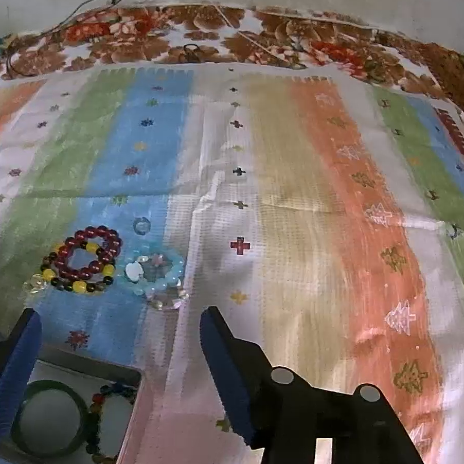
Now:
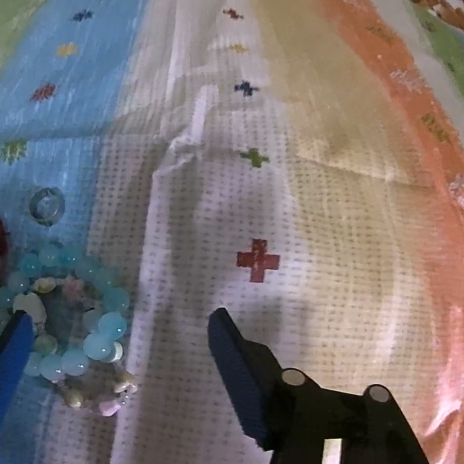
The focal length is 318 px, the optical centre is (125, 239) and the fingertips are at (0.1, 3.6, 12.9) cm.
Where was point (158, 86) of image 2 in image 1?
[194, 171]
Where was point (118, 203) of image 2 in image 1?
[177, 225]
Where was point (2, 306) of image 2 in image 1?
[119, 269]
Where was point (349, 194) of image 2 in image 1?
[287, 218]
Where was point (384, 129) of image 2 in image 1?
[317, 186]
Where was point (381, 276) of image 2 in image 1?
[305, 252]
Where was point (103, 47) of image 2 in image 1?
[162, 146]
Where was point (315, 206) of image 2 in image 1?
[269, 224]
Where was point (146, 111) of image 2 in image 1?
[189, 184]
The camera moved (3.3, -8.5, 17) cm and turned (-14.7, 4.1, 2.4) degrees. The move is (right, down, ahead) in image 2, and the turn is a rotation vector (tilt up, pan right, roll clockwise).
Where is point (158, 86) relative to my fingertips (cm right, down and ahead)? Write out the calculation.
In image 1: (194, 171)
Lens distortion: too large to triangulate
Depth by eye ≈ 18.9 cm
Right of the camera ≈ 2.1 cm
Down from the camera ≈ -10.0 cm
Offset = (right, down, depth) - fingertips = (2.1, -10.0, 18.9) - (0.1, 3.6, 12.9) = (2.0, -13.6, 6.0) cm
Would closing now pinch that exact spot? no
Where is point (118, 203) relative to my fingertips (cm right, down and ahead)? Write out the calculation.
In image 1: (177, 225)
Lens distortion: small
With the camera's turn undone = (177, 225) rotated by (14.7, -4.1, -2.4) degrees = (153, 139)
Parallax in y = 139 - 203 = -64 px
Pixels from centre = 139 - 239 = -100 px
Depth = (focal length × move down - pixels from centre × move ahead) / parallax = (318 × (-8.5) - (-100) × 17) / (-64) = (-2703 - (-1700)) / (-64) = -1003 / (-64) = 15.7 cm
Right of the camera = (x - centre x) × depth / focal length = (118 - 125) × 15.7 / 318 = -0.3 cm
Down from the camera = (y - centre y) × depth / focal length = (203 - 239) × 15.7 / 318 = -1.8 cm
Offset = (right, down, depth) - fingertips = (-0.3, -1.8, 15.7) - (0.1, 3.6, 12.9) = (-0.4, -5.4, 2.8) cm
Would closing now pinch that exact spot? no
